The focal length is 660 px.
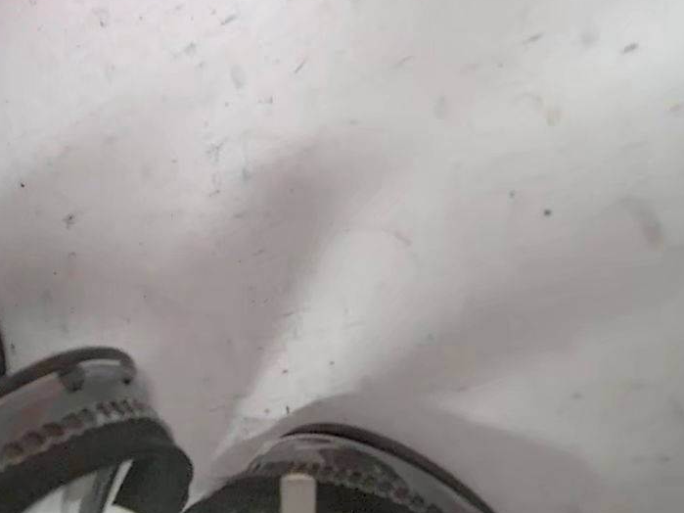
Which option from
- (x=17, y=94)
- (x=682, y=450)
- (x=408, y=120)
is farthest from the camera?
(x=17, y=94)

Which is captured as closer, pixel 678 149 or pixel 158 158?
pixel 678 149

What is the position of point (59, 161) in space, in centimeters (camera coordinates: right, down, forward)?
(-7.7, -2.3, 17.9)

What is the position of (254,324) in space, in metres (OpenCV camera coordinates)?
(-0.019, 0.014, 0.143)

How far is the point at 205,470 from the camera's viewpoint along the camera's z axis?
0.483ft

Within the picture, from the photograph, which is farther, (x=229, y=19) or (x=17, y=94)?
(x=17, y=94)

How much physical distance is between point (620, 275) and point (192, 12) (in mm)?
110

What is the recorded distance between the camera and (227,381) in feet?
0.48

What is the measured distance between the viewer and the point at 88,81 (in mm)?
175

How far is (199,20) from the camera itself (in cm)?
15.8

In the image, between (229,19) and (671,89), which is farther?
(229,19)

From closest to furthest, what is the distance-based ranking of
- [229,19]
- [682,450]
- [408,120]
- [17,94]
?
[682,450] < [408,120] < [229,19] < [17,94]

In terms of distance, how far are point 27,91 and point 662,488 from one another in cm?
18.1

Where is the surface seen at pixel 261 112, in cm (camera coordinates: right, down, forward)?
(-1.8, -2.8, 14.7)

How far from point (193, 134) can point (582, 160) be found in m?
0.09

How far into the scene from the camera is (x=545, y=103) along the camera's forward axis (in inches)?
4.63

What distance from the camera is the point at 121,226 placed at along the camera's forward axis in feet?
0.54

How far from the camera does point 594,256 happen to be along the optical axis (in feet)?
0.37

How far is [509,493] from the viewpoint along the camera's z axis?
11.5 cm

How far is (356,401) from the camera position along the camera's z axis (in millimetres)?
130

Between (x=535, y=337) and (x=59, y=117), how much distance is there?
0.14m

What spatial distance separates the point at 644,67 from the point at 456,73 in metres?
0.03

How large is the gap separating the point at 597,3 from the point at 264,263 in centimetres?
7.7
